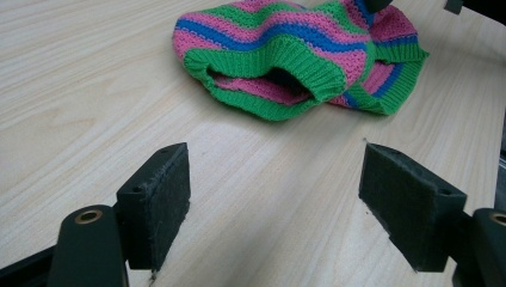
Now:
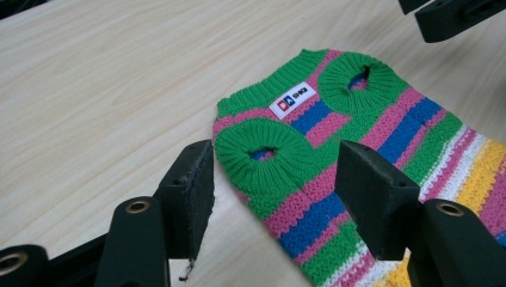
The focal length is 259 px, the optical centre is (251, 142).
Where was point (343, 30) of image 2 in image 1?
out of view
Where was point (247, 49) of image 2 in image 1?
out of view
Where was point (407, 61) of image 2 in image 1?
out of view
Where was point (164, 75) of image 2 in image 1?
out of view
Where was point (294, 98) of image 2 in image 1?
out of view
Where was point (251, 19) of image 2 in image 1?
out of view
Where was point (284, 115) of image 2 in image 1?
out of view
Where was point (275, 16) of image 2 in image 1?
out of view
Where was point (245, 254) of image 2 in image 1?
[127, 66]
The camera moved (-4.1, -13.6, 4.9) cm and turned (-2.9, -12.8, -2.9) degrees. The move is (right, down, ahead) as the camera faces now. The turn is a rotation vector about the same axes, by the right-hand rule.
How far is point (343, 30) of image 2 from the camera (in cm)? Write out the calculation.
Same point in image 1: out of view, so can't triangulate
Depth ≈ 26.1 cm
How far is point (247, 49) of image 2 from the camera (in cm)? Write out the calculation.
Same point in image 1: out of view, so can't triangulate
Depth ≈ 24.6 cm
